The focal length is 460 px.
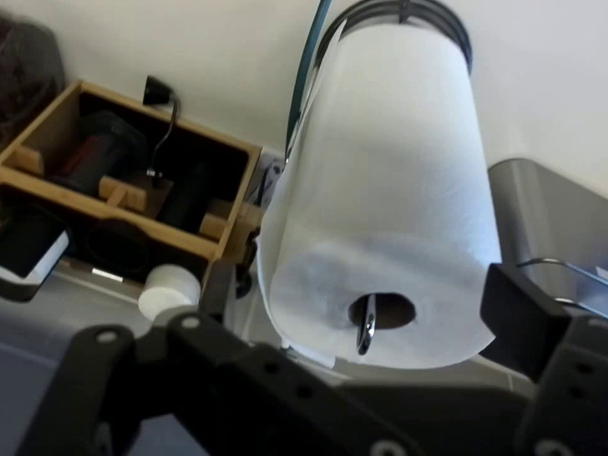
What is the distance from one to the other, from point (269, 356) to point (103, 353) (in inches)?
1.46

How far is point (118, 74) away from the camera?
0.566 m

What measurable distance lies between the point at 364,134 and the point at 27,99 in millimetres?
431

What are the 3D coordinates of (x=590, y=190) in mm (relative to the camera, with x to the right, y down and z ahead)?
(345, -45, 589)

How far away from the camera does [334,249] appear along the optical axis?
0.236 meters

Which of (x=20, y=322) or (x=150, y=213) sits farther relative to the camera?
(x=150, y=213)

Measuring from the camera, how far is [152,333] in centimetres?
11.7

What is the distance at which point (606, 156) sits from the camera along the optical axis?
55.5 centimetres

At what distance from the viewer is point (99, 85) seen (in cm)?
58.2

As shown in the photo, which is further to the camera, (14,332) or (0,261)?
(14,332)

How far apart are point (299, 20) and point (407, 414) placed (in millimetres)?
473

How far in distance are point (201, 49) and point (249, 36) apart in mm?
61

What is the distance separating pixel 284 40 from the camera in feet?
1.659

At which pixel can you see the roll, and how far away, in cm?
(399, 145), 28.1 cm

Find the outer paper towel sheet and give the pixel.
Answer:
(274,231)

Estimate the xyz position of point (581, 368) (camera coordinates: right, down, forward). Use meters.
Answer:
(0.054, 0.028, 0.095)

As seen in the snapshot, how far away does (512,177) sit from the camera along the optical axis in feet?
1.815

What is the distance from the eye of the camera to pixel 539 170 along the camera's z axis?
1.868 feet

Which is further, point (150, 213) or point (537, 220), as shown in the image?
point (150, 213)
